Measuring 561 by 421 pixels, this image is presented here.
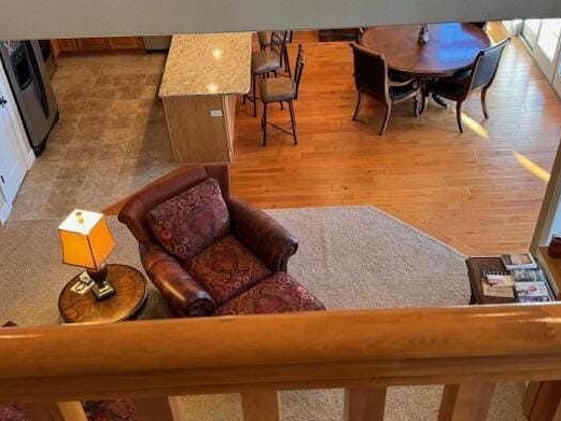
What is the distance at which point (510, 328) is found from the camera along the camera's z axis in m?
0.69

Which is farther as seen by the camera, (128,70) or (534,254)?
(128,70)

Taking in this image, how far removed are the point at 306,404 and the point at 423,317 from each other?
11.7ft

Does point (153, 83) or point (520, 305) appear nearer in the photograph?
point (520, 305)

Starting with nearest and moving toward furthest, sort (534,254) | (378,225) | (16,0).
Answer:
(16,0)
(534,254)
(378,225)

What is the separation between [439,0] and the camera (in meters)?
2.86

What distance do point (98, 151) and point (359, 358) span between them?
655 cm

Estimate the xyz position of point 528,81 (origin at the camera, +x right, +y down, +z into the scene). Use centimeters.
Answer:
(321, -167, 770)

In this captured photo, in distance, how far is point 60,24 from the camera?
2.92 metres

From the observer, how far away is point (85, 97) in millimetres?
7891

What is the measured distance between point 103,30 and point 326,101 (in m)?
4.88

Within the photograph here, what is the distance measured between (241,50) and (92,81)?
8.76ft

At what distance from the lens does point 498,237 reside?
17.9ft

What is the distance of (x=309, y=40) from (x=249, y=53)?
2740 millimetres

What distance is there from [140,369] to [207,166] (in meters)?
4.20

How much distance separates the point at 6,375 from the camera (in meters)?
0.71

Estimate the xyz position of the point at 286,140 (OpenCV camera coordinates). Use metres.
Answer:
(0.07, -0.81, 6.92)

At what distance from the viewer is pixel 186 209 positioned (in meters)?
4.51

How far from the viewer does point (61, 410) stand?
31.7 inches

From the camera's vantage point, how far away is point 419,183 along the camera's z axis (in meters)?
6.15

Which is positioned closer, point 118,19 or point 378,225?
point 118,19

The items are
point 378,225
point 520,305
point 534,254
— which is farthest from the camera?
point 378,225

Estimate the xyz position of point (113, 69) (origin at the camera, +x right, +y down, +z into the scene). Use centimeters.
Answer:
(-237, -200, 853)
